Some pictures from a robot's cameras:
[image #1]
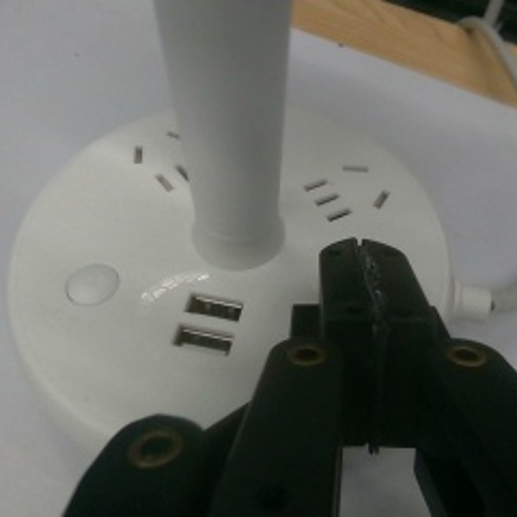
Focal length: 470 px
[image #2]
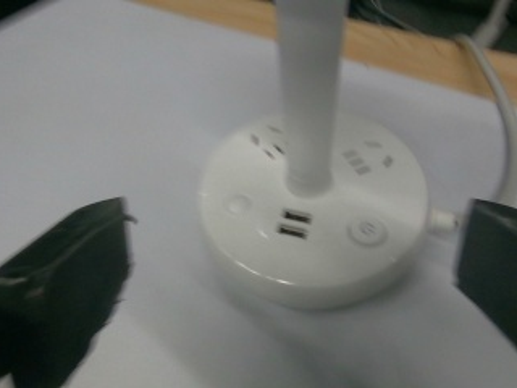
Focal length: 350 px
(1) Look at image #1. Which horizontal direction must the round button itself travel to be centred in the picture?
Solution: right
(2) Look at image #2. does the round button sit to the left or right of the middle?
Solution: right
